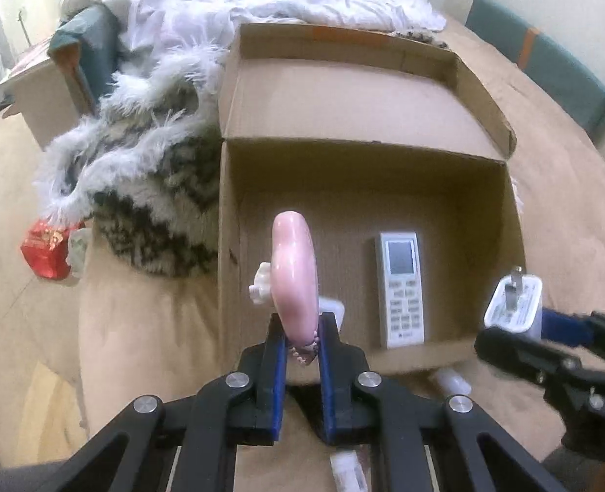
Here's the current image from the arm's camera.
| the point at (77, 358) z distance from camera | 64 cm |
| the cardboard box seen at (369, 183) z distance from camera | 32 cm |
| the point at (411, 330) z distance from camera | 29 cm |
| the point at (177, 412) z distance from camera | 7 cm |
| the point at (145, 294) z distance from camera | 30 cm |
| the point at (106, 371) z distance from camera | 25 cm |
